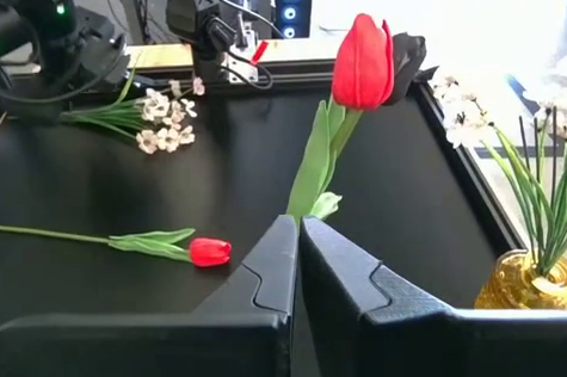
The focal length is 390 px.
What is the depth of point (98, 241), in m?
0.483
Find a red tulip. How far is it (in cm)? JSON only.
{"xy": [363, 67], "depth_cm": 18.9}
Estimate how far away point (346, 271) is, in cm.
7.2
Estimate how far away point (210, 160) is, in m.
0.581
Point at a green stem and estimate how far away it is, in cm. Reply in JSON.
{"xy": [19, 230], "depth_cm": 49.6}
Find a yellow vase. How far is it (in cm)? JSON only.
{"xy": [515, 290], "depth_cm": 35.5}
